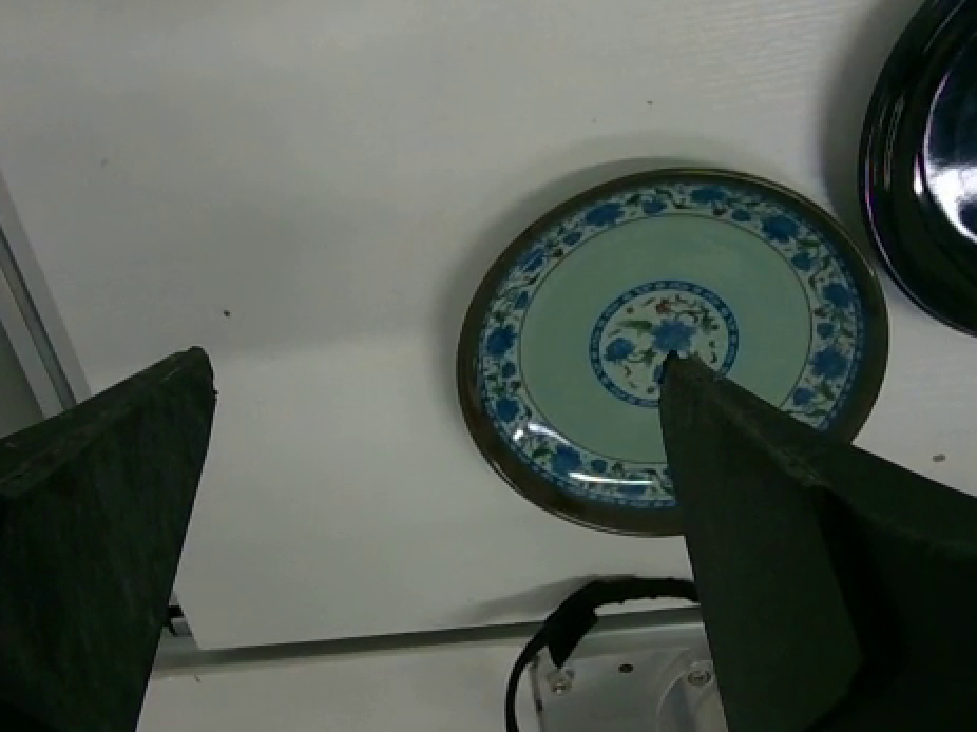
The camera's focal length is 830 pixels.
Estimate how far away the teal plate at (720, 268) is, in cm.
29.0
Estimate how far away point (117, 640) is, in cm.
11.0
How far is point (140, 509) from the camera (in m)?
0.12
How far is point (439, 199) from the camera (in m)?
0.28
